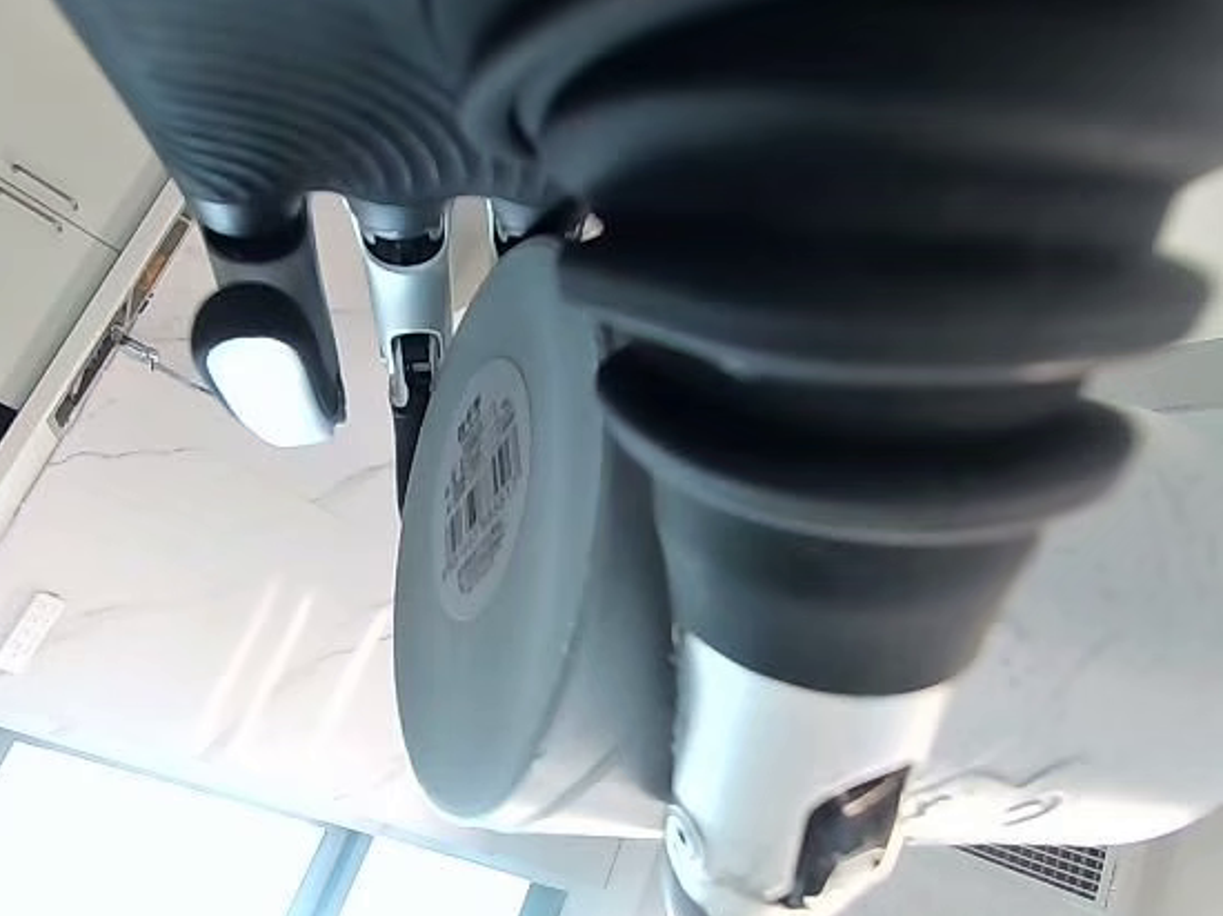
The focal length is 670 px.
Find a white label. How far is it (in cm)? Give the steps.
Location: (483, 468)
Edges: (465, 617), (497, 361)
Size in pixels = √((497 - 465)² + (617 - 361)²) = 258 px
Actual size ≈ 3.6 cm
Depth = focal length × actual size / size in pixels = 670 × 3.6 / 258 = 9.3 cm
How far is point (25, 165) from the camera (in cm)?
131.3
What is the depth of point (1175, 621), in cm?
8.8
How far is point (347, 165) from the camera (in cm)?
7.8
